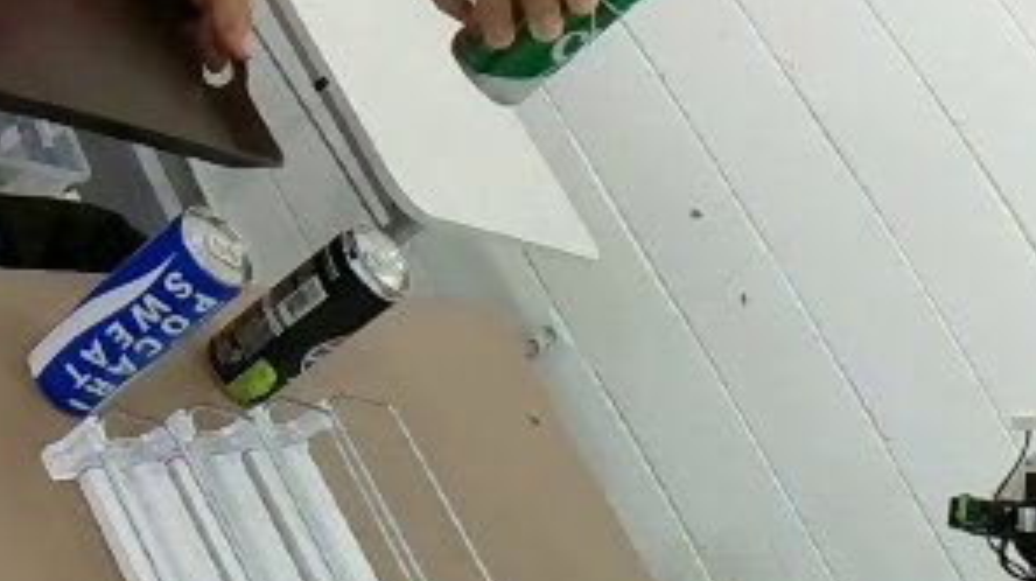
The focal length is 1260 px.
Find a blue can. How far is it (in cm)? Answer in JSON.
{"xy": [183, 274], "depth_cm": 62.0}
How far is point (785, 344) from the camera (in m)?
2.108
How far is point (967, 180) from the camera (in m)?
1.983
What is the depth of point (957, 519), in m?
1.060
